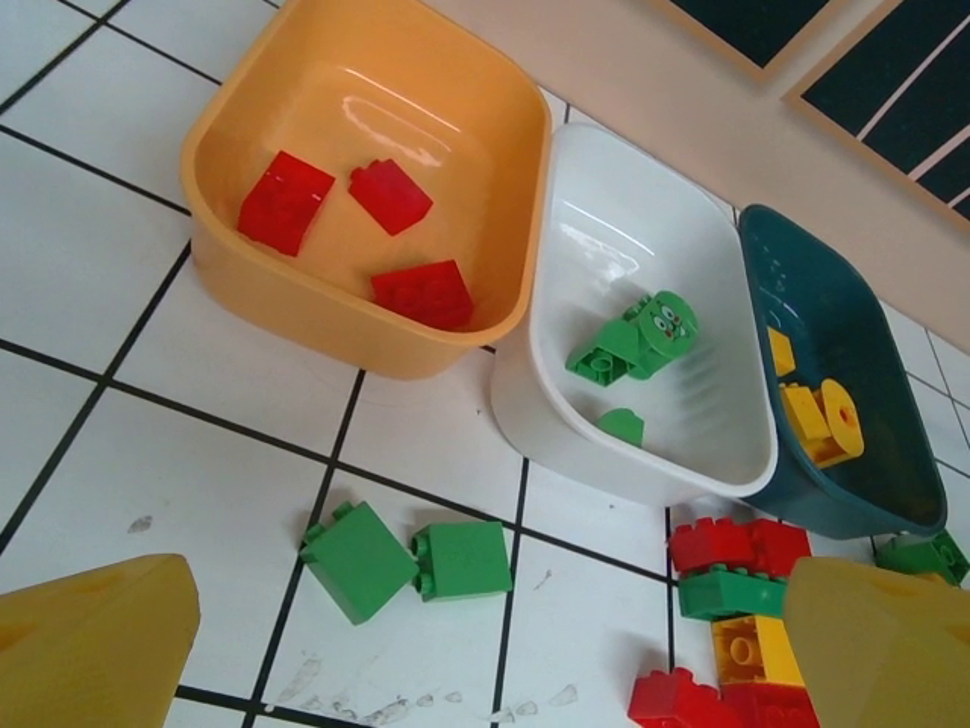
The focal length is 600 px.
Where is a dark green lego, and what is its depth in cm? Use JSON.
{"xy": [355, 557], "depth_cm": 24.4}
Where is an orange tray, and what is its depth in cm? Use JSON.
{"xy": [344, 84], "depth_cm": 39.3}
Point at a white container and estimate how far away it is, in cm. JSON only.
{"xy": [631, 231], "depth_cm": 45.8}
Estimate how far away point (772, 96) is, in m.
0.506
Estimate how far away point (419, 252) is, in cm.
35.8
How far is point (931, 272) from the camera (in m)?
0.625
